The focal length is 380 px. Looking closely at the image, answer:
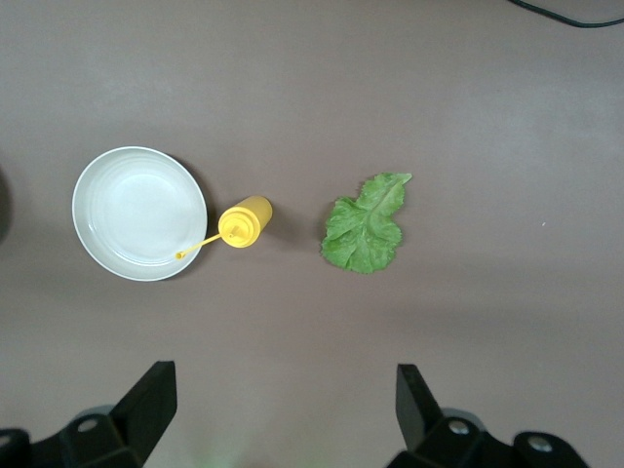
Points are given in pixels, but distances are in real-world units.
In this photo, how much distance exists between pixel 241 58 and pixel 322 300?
377 mm

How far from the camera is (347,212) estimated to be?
0.55 metres

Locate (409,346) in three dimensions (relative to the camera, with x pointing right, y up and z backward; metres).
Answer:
(0.155, -0.180, -0.611)

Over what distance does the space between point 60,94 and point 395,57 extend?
1.578 ft

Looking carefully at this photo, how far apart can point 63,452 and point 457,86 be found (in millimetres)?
575

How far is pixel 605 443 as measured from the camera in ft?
2.10

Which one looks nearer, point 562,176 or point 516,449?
point 516,449

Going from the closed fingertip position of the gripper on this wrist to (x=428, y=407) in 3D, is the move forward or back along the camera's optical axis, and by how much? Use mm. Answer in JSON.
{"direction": "back", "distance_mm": 48}

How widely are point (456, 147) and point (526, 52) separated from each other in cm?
15.7

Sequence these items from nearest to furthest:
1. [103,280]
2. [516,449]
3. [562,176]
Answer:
1. [516,449]
2. [562,176]
3. [103,280]

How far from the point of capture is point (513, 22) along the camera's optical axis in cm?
51.2

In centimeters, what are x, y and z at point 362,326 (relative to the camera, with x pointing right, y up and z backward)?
(7.7, -14.5, -60.5)

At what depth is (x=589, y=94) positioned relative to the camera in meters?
0.53

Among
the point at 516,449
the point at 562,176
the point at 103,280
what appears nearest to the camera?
the point at 516,449

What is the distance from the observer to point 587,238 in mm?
571

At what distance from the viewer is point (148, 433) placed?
0.12 meters

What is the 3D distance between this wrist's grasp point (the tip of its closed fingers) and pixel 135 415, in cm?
6.6

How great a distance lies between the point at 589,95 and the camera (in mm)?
530

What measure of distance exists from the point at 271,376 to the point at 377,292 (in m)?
0.23

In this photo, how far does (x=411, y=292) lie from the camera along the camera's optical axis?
0.59m

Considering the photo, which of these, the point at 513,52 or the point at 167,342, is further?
the point at 167,342

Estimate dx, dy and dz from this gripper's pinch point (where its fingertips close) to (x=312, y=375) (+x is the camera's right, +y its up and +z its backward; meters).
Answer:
(0.008, -0.172, -0.460)

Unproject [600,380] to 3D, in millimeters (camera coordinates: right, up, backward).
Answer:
(473, -240, -618)

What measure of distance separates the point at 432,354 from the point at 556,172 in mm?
337

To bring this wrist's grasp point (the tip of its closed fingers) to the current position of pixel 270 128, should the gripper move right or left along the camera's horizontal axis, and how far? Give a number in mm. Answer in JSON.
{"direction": "left", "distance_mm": 53}

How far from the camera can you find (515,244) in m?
0.57

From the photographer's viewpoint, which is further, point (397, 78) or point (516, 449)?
point (397, 78)
